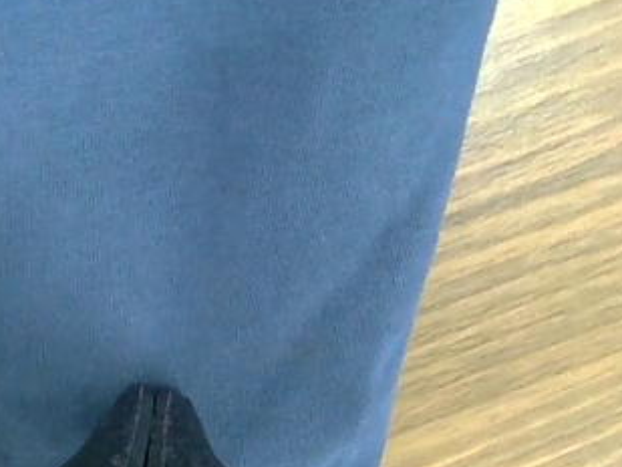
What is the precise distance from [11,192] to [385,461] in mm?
102

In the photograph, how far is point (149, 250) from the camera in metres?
0.124

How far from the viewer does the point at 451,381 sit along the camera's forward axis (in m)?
0.169

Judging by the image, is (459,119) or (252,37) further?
(459,119)

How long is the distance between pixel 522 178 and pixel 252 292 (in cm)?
5.5

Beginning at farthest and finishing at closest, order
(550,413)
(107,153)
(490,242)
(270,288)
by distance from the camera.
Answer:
(550,413)
(490,242)
(270,288)
(107,153)

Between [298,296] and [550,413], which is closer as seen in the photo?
[298,296]

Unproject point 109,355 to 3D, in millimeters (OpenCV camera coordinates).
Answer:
(-34, 21, 129)

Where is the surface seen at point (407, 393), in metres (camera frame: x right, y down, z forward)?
(0.020, 0.033, 0.166)

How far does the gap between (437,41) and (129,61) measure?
1.89 inches

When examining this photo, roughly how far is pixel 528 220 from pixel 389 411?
0.046m

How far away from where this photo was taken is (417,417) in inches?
6.69

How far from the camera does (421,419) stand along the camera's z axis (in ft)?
0.560

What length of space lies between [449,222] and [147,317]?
0.059m

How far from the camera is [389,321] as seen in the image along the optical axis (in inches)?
5.89

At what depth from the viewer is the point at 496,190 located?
152 mm

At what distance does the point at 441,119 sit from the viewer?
0.137 m

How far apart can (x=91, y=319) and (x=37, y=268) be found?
0.042ft

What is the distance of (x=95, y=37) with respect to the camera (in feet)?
0.361

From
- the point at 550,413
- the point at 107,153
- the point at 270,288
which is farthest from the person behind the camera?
the point at 550,413

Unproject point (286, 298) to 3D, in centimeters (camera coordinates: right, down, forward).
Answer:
(-0.4, 1.2, 13.8)

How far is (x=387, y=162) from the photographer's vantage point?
13.5 cm

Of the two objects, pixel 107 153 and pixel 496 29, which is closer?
pixel 107 153
